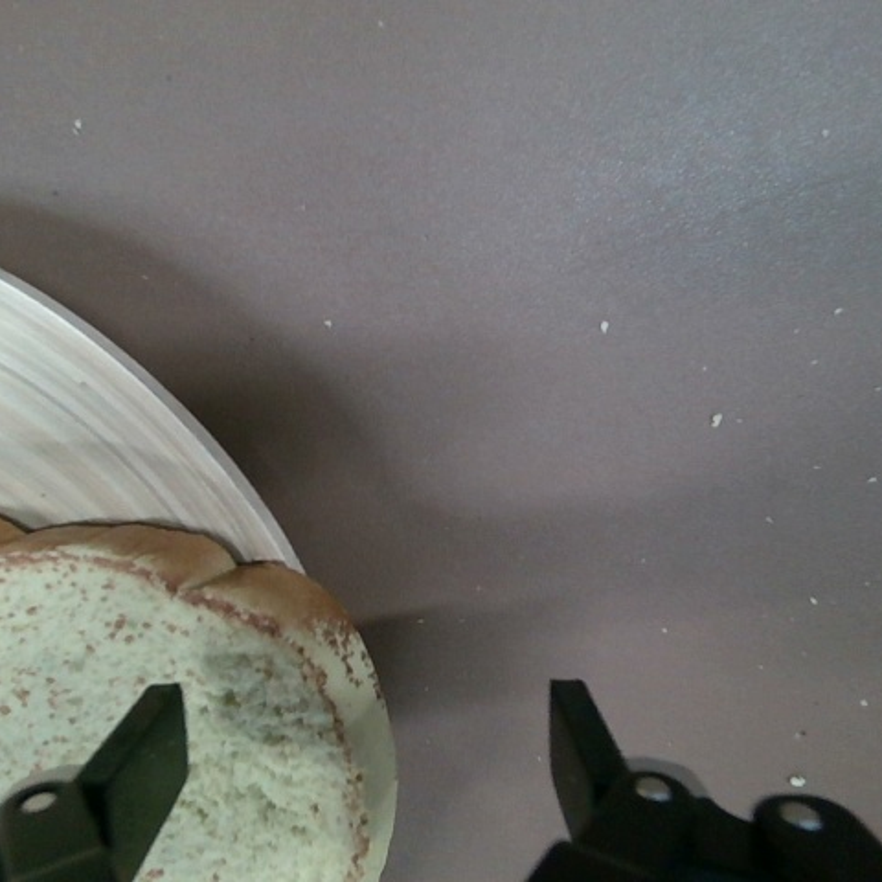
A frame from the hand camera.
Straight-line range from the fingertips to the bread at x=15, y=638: 0.09 m.
